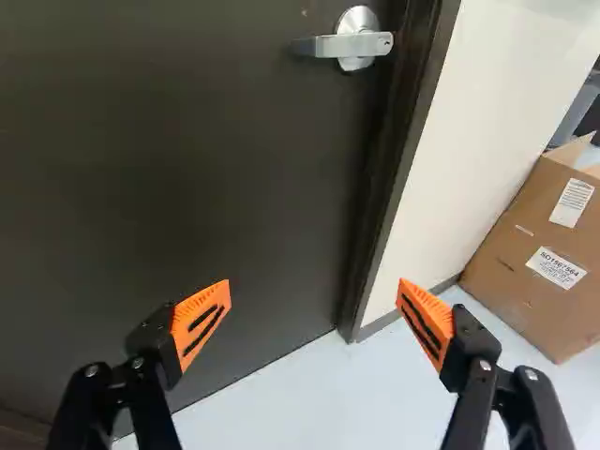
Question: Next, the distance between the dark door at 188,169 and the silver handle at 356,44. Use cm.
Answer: 29.6 cm

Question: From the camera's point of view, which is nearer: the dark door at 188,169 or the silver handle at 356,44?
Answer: The silver handle

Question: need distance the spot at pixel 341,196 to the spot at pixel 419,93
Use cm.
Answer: 24.3 cm

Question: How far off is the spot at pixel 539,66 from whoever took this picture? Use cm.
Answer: 48.2 cm

